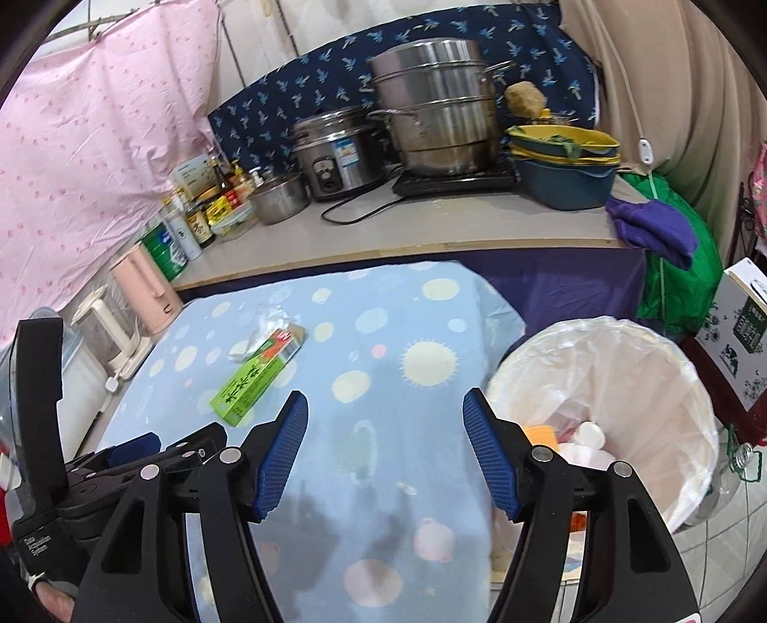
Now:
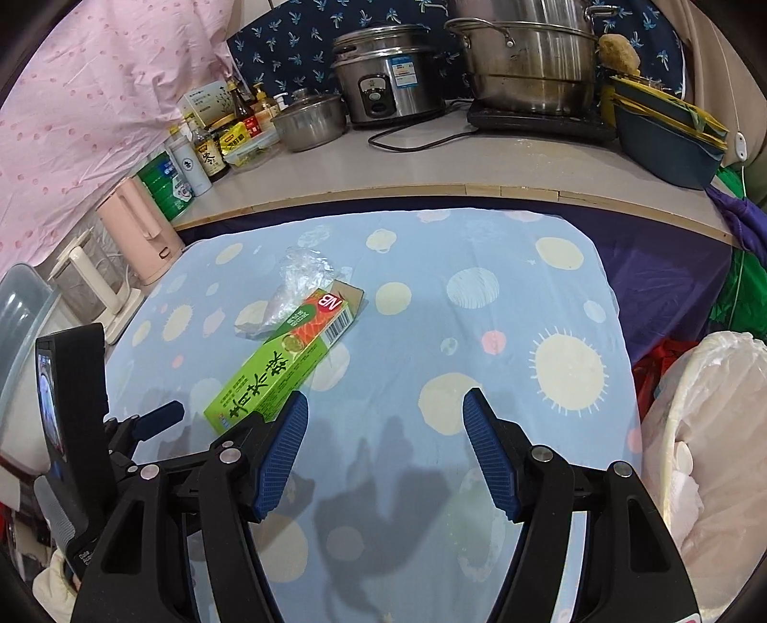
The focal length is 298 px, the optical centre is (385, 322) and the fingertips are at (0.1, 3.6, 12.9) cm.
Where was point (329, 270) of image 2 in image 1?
[286, 317]
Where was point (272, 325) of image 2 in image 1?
[251, 352]
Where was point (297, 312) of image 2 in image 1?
[266, 342]
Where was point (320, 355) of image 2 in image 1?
[280, 367]
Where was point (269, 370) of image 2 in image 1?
[249, 375]
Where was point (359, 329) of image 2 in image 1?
[303, 351]
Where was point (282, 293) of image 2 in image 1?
[257, 333]
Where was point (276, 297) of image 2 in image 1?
[254, 336]
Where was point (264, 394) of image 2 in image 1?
[246, 388]
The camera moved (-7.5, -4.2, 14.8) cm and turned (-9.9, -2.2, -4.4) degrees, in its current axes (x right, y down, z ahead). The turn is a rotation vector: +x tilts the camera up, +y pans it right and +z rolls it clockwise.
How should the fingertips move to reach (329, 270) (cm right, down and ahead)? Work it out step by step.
Same point in image 1: (286, 317)
Lens distortion: too large to triangulate
Depth ~ 29.0 cm
Right of the camera ~ -5.6 cm
Down from the camera ~ -5.2 cm
Offset = (right, down, depth) - fingertips = (-5.6, -5.2, 29.0) - (0.1, 3.6, 12.9) = (-5.7, -8.8, 16.1) cm
Would the fingertips close on that exact spot? no
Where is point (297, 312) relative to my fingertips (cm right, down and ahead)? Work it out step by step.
Same point in image 1: (266, 342)
Lens distortion: too large to triangulate
Depth ~ 23.8 cm
Right of the camera ~ -7.2 cm
Down from the camera ~ -0.8 cm
Offset = (right, down, depth) - fingertips = (-7.2, -0.8, 23.8) - (0.1, 3.6, 12.9) = (-7.3, -4.4, 10.9) cm
Would the fingertips close on that exact spot? no
